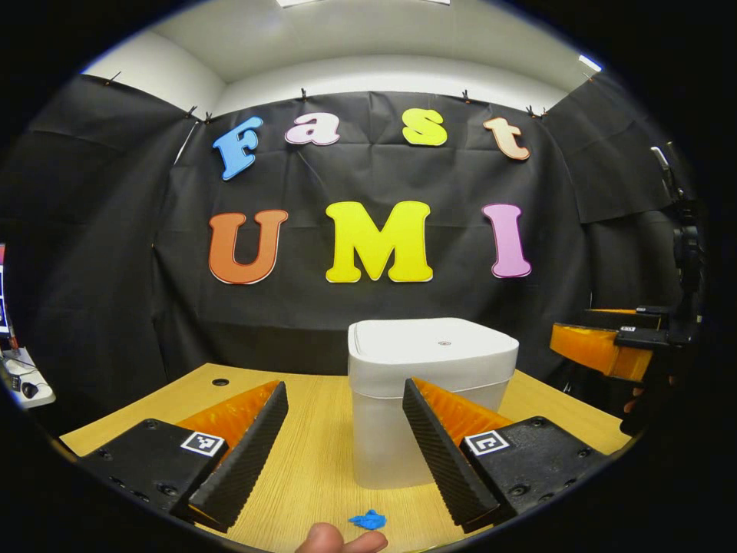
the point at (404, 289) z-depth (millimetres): 739
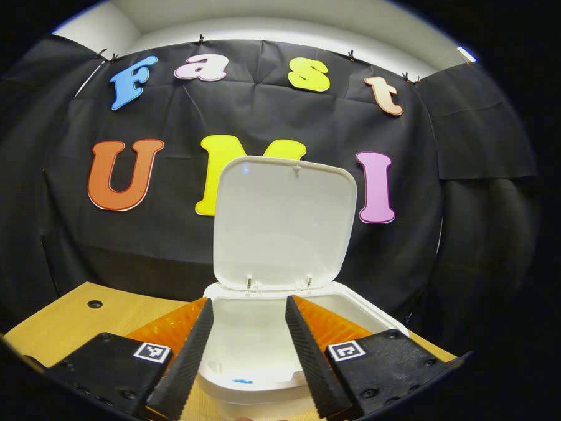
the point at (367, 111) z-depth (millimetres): 711
